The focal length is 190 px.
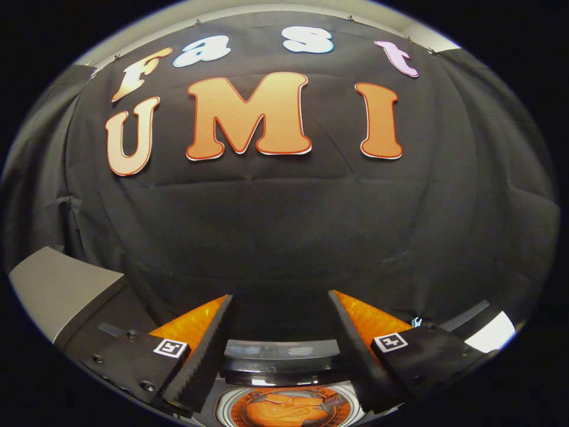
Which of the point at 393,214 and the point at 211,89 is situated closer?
the point at 211,89

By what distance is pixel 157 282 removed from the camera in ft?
2.173

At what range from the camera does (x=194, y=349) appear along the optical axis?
0.063 m

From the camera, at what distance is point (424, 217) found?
1.953 feet

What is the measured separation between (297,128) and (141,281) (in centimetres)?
99.1

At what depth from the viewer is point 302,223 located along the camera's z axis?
58.2 centimetres

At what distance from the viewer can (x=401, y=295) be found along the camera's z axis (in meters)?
0.721

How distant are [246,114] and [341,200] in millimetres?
411

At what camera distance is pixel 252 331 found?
73.8cm

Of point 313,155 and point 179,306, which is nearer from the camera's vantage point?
point 313,155

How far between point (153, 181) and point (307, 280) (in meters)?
0.675

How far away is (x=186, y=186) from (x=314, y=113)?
467 mm

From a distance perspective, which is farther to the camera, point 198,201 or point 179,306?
point 179,306

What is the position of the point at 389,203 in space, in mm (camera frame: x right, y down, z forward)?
(354, -41, 573)

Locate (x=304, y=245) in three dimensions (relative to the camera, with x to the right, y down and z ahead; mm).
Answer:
(64, 116, 603)

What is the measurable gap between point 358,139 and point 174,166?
22.94 inches

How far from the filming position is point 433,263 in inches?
26.43

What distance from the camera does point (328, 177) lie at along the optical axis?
1.781ft

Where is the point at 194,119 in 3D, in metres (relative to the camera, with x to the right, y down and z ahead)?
(-0.275, -0.337, 0.474)

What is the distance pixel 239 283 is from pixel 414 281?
79.9 cm

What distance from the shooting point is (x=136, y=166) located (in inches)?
19.94
